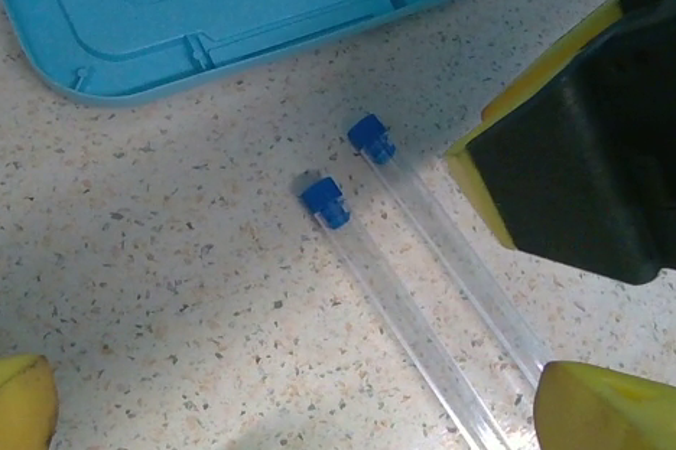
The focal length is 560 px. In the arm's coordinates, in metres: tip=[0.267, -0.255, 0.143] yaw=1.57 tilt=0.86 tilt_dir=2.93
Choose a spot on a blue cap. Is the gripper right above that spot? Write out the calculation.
Blue cap: pixel (367, 134)
Where the gripper would land: (213, 393)
Gap right in the image ≈ 0.062 m
Gap up in the image ≈ 0.109 m
Image right, in the arm's axes = (cos(yaw), sin(yaw)) = (cos(1.57), sin(1.57)) = (0.001, 1.000)
Image up, in the arm's axes = (-sin(yaw), cos(yaw)) = (-1.000, 0.001)
Move = gap right · image right + gap up · image up = 0.062 · (0.001, 1.000) + 0.109 · (-1.000, 0.001) = (-0.109, 0.062) m
Target = tip + move = (0.267, -0.255) + (-0.109, 0.062) = (0.158, -0.193) m
Length of the move = √((-0.109)² + 0.062²) = 0.125 m
Lined up (within 0.02 m)? 0.125 ≥ 0.02, so no
